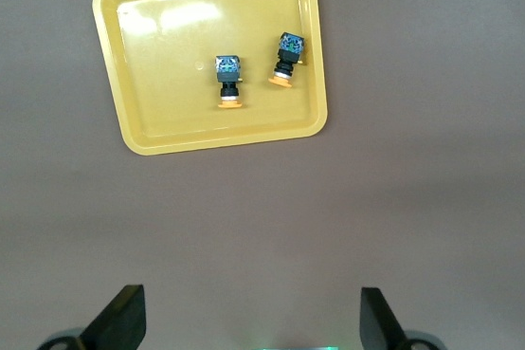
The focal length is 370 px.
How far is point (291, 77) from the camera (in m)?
0.598
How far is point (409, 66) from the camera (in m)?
0.591
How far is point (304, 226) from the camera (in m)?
0.664
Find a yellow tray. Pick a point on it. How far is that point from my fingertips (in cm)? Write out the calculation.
Where the fingertips would meet: at (256, 295), depth ≈ 16.4 cm
Yellow tray: at (166, 25), depth ≈ 57.9 cm
Forward = object depth − fingertip depth = 57.9 − 16.4 = 41.5 cm
Right of the fingertips ≈ -17.1 cm
Down from the fingertips ≈ -27.6 cm
Total distance = √(forward² + right² + down²) = √(41.5² + (-17.1)² + (-27.6)²) = 52.7 cm
